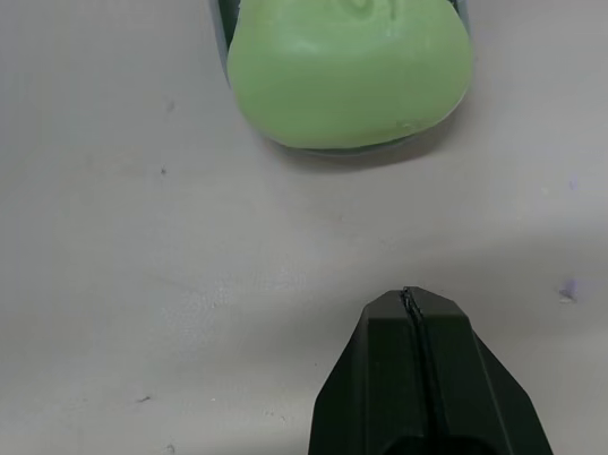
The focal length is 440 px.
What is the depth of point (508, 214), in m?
0.097
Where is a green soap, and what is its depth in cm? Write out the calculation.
Location: (331, 74)
Endpoints: (229, 74), (471, 74)
Apparent size = 471 − 229 = 242 px
Real size ≈ 4.8 cm
Distance from the camera = focal length × real size ÷ apparent size = 440 × 4.8 ÷ 242 = 8.7 cm
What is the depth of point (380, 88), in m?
0.085
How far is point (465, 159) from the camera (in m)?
0.098
